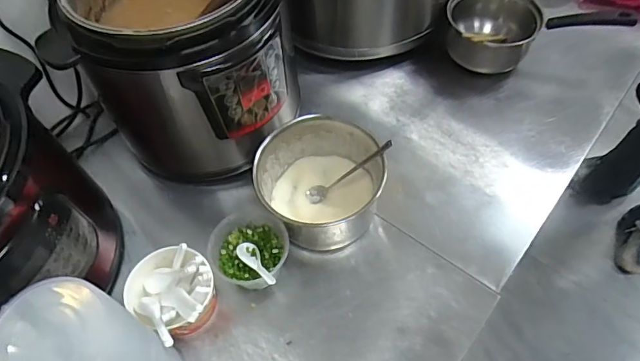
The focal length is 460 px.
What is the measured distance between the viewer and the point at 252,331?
0.671 m

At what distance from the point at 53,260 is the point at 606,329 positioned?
1528 millimetres

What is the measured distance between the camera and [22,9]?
0.727 m

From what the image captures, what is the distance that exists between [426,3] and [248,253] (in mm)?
638

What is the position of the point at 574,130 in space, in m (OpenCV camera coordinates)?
(0.438, -0.086, 0.794)

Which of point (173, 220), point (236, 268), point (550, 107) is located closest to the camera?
point (236, 268)

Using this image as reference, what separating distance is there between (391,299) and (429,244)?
0.374 feet

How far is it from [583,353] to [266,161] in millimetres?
1222

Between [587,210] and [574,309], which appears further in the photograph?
[587,210]

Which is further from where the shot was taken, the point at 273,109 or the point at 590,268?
the point at 590,268

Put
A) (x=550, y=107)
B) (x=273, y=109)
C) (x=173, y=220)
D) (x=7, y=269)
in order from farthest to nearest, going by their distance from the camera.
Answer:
(x=173, y=220), (x=550, y=107), (x=273, y=109), (x=7, y=269)

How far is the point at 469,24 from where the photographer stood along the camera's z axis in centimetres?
93.8

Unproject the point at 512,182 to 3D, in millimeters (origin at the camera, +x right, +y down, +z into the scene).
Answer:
(323, 4, 773)

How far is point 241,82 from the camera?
632 mm

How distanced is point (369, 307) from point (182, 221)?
1.770 feet

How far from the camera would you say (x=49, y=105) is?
84.1 centimetres

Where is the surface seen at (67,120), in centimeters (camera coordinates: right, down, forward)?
(-47.7, -11.4, 87.2)

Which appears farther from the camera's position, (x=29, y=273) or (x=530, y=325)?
(x=530, y=325)

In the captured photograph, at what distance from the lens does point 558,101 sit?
0.819 metres

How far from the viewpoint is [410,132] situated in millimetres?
845

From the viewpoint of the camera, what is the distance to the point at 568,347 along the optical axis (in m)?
1.389

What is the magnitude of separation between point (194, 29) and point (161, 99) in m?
0.144

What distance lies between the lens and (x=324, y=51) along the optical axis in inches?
36.93
